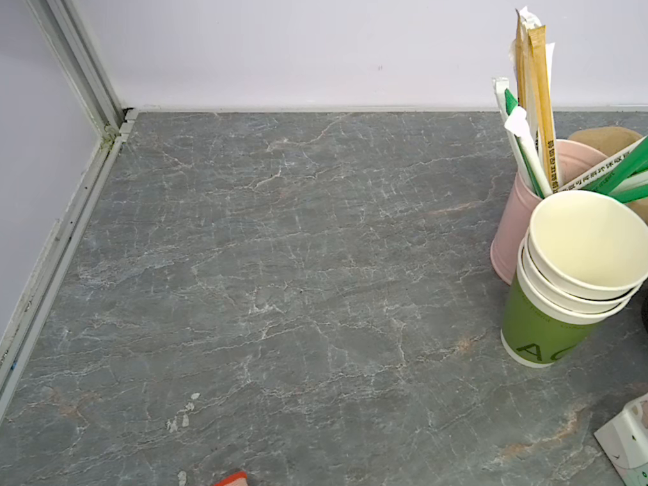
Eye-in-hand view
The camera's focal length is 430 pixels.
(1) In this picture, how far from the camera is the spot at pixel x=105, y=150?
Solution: That's 655 millimetres.
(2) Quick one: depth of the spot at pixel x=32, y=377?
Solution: Depth: 422 millimetres.
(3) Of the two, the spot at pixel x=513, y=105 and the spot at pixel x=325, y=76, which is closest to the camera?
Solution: The spot at pixel x=513, y=105 is the nearer one.
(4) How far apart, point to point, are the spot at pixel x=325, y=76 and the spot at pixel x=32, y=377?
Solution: Around 496 millimetres.
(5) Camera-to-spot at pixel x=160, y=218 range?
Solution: Estimated at 541 millimetres.
